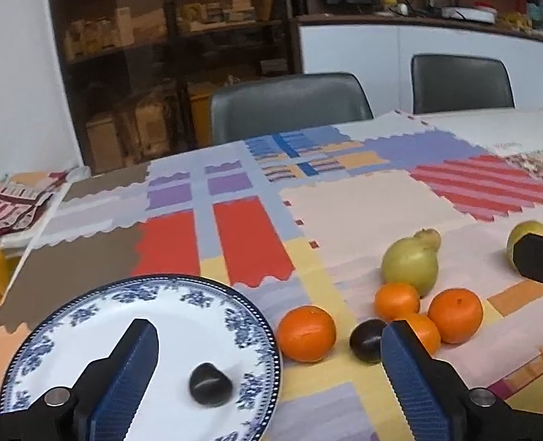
The depth of the small dark round plum at pixel column 210, row 384 is 20.2 centimeters.
The blue-rimmed white plate at pixel column 49, row 349 appears at a camera distance of 24.8 centimeters.
From where the picture was taken, the surface at column 355, row 113 is about 79.0 centimeters away.
Between the blue-rimmed white plate at pixel column 49, row 349 and the surface at column 501, row 100, the distance is 122.5 centimeters.
The distance from the camera to the surface at column 42, row 97 is 130.4 centimeters.
The surface at column 123, row 219 lies at roughly 46.1 centimeters from the camera.
The surface at column 73, row 118 lies at roughly 112.5 centimeters from the camera.
The camera sees the surface at column 102, row 428 at a depth of 6.6 centimeters.
